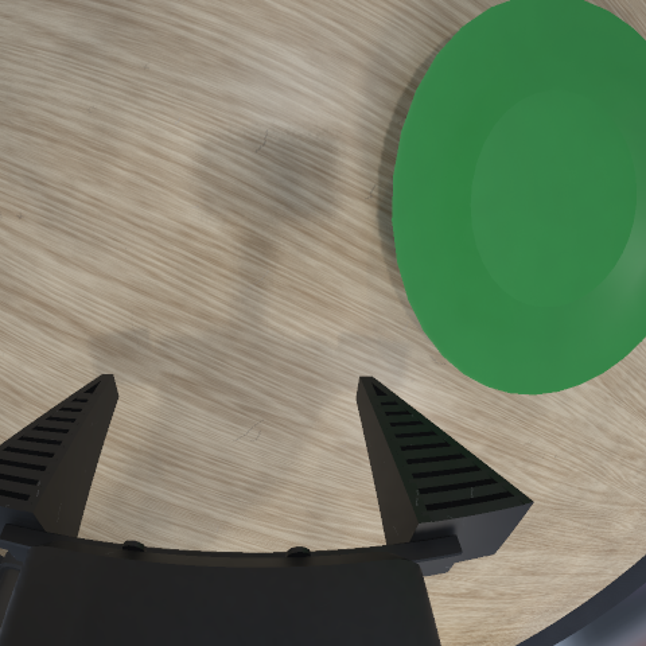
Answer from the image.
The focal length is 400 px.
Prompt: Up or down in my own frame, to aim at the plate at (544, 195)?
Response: up

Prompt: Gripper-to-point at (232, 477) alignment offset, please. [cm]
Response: left 1.1 cm / down 10.6 cm

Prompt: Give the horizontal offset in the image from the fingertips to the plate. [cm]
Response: right 13.9 cm

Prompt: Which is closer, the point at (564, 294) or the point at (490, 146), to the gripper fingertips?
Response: the point at (490, 146)

